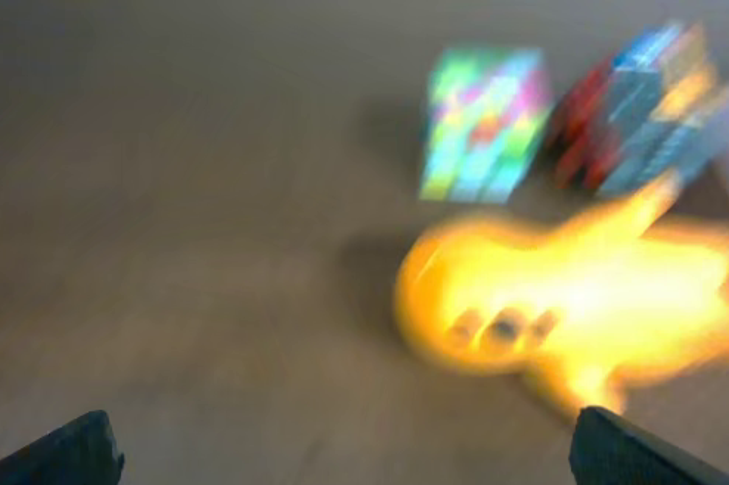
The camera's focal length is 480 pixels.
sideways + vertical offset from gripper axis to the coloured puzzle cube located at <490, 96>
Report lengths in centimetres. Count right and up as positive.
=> [+7.9, +4.0]
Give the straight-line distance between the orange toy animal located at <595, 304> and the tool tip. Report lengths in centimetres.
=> 13.3
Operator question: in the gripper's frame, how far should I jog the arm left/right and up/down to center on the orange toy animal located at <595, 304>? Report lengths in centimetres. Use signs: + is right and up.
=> [+9.6, -2.2]
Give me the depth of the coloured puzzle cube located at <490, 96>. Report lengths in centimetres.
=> 26.6
